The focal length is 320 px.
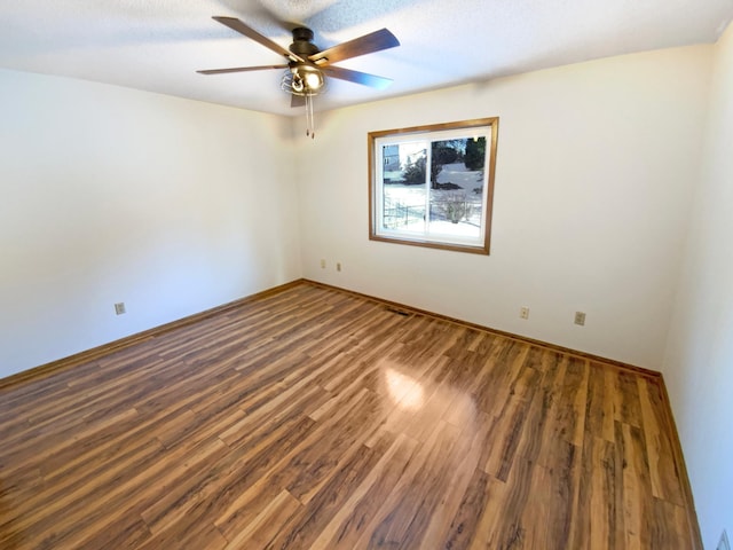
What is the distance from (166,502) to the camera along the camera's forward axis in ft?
5.07

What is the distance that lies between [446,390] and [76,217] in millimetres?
3279

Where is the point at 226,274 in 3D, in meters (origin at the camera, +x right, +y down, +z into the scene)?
(-1.68, -0.01, 3.88)

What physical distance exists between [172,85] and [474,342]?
349cm

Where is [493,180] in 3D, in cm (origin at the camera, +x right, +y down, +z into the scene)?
(113, -84, 289)

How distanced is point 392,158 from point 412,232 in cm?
86

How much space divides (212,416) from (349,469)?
1006 mm

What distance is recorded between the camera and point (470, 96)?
2885 millimetres

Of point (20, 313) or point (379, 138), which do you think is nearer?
point (20, 313)

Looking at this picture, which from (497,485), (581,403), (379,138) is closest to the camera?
(497,485)

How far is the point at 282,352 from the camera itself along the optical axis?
2.90m

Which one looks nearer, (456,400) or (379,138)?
(456,400)

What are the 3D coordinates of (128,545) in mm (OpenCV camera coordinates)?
(-993, 1132, 1357)

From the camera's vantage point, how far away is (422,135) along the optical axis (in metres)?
3.31

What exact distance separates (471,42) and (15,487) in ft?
11.5

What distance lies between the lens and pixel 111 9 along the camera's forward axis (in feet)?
5.14

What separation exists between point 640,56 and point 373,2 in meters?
1.87

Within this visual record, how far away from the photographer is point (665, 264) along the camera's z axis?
2.29 metres

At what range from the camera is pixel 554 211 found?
264 cm

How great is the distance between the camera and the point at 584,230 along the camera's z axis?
2.54 m

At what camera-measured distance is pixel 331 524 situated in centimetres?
144

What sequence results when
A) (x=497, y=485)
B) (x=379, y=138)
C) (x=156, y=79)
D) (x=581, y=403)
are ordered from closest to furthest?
(x=497, y=485)
(x=581, y=403)
(x=156, y=79)
(x=379, y=138)

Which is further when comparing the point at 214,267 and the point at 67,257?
the point at 214,267
